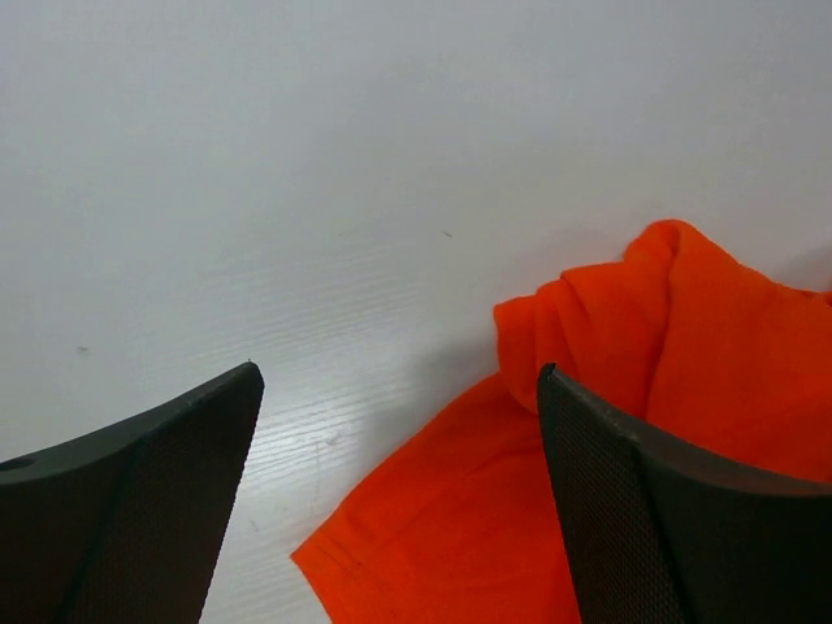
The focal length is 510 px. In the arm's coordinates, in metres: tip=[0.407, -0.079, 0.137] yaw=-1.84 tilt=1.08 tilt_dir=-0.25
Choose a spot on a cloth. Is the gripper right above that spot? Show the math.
Cloth: at (711, 351)
Spot straight below the gripper: (411, 393)
Error right in the image ≈ 0.151 m
Error up in the image ≈ 0.020 m
Image right, in the arm's axes = (cos(yaw), sin(yaw)) = (cos(-1.84), sin(-1.84)) = (-0.266, -0.964)
Image up, in the arm's axes = (-sin(yaw), cos(yaw)) = (0.964, -0.266)
Move = error right × image right + error up × image up = 0.151 × (-0.266, -0.964) + 0.020 × (0.964, -0.266) = (-0.021, -0.151) m
Target = tip + move = (0.407, -0.079) + (-0.021, -0.151) = (0.386, -0.230) m
Distance to move = √((-0.021)² + (-0.151)²) = 0.152 m
Lined up (within 0.02 m)? 0.152 ≥ 0.02, so no
